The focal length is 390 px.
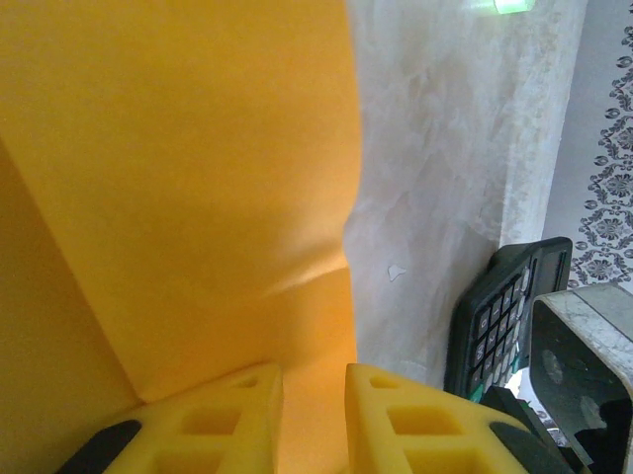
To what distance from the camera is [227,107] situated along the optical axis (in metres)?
0.074

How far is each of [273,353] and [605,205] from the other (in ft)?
1.907

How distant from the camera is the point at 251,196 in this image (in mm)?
83

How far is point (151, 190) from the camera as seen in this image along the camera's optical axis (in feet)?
0.213

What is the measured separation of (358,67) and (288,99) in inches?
1.19

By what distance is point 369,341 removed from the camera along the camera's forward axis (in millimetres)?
145

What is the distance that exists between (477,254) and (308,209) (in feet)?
0.605

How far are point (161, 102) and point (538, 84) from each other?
0.327 metres

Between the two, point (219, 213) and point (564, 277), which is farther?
point (564, 277)

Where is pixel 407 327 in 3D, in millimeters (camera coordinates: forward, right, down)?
(175, 44, 39)

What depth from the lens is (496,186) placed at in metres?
0.254

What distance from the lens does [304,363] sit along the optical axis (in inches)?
4.19

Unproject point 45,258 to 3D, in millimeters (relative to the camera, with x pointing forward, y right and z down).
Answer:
(54, -37, 3)

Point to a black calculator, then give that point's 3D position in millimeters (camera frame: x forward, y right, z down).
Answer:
(498, 316), at (249, 122, 49)

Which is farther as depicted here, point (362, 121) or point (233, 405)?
point (362, 121)

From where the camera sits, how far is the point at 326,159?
10.1cm

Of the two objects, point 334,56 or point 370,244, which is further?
point 370,244

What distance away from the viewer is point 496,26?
0.190m
